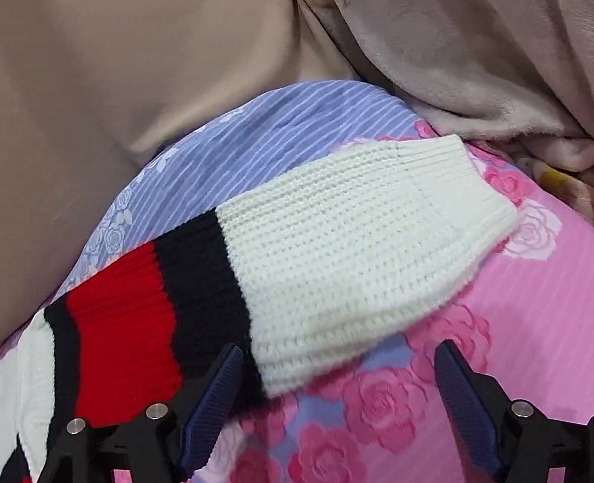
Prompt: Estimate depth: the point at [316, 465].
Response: approx. 3.4 inches

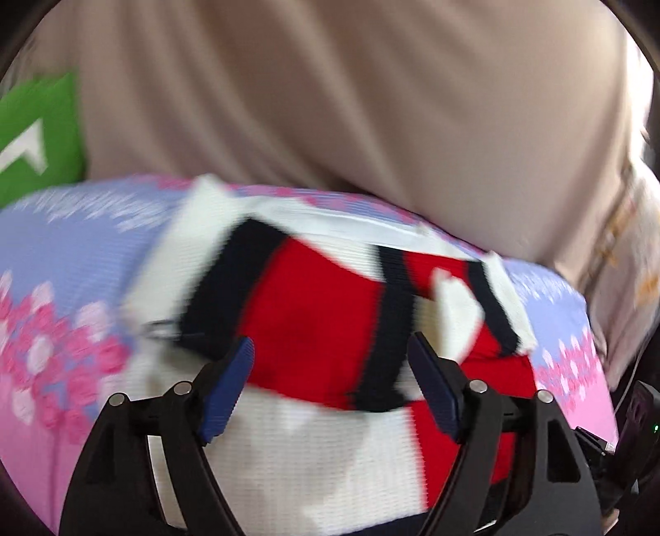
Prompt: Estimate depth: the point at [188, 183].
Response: approx. 12.4 inches

